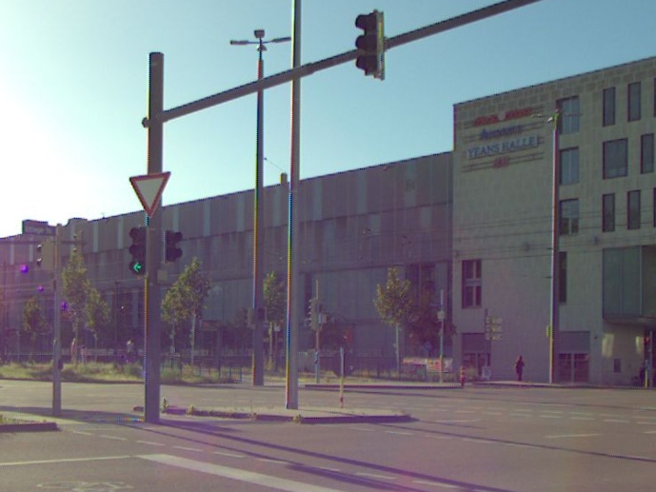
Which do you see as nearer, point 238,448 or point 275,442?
point 238,448

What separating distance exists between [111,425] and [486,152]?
217ft

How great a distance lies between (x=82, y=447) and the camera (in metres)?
10.9

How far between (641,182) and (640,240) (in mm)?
3714

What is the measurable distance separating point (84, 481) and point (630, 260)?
213 ft

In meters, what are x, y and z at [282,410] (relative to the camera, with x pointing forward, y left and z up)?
(17.54, 0.84, -2.92)

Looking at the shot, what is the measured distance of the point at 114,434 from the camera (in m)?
12.5

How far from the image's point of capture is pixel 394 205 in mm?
82513

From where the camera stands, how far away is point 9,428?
1227cm

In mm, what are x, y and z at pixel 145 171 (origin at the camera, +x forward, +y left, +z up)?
(16184, 3144, 1268)

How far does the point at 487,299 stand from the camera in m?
75.8

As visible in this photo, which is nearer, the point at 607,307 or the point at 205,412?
the point at 205,412

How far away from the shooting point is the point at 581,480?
10.6 m

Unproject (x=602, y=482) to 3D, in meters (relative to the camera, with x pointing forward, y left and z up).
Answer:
(10.65, -2.82, -2.42)

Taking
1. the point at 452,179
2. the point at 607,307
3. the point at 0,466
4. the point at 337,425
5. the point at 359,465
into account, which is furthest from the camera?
the point at 452,179

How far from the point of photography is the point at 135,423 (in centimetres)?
1369

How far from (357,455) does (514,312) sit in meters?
64.1

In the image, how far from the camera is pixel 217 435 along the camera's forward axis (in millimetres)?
13099

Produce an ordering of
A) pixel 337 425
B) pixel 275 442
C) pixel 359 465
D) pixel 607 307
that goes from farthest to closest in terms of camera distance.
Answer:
1. pixel 607 307
2. pixel 337 425
3. pixel 275 442
4. pixel 359 465

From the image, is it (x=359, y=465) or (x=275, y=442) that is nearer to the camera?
(x=359, y=465)

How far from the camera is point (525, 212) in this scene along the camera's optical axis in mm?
74649

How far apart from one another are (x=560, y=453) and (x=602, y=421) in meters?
6.65

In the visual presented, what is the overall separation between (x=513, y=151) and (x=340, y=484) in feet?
224
